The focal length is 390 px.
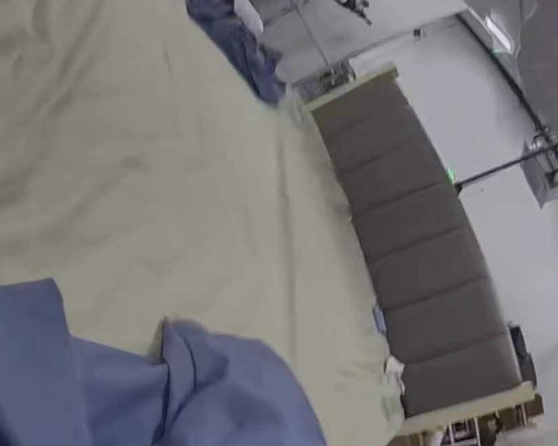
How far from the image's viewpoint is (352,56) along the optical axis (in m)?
2.882

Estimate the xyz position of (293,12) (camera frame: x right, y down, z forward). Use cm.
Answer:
(20.3, -197.2, 336.4)

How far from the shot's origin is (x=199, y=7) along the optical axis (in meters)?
0.685

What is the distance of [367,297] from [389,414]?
31.4 centimetres

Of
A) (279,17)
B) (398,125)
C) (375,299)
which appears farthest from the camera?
(279,17)

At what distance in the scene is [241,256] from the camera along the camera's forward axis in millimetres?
416

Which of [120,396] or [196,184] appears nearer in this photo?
[120,396]

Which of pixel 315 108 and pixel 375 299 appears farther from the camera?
pixel 315 108

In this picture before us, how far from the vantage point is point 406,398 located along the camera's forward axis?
38.72 inches

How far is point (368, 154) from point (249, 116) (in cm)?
71.9

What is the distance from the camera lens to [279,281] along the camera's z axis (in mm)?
488

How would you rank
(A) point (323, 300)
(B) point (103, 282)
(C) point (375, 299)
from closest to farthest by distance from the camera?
(B) point (103, 282) < (A) point (323, 300) < (C) point (375, 299)

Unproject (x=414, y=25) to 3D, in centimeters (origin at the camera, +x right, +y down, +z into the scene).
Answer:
(105.6, -150.1, 265.6)

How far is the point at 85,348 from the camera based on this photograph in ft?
0.573

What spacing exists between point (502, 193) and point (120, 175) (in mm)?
5666

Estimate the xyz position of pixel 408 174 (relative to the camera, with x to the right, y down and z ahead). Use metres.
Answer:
(0.415, -0.164, 1.219)

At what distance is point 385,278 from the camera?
3.748 ft

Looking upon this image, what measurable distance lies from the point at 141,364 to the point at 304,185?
2.171 feet

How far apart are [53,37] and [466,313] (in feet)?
3.602

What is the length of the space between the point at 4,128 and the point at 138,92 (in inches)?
7.25

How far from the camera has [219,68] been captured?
2.143 ft

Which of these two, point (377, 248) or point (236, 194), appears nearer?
point (236, 194)

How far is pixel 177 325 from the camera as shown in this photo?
0.259m
